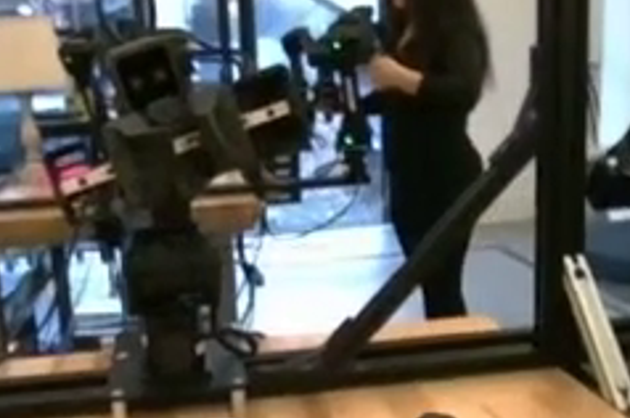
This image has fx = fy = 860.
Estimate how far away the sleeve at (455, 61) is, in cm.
238.5
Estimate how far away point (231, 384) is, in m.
0.780
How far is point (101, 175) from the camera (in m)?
0.610
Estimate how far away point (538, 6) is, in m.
0.765
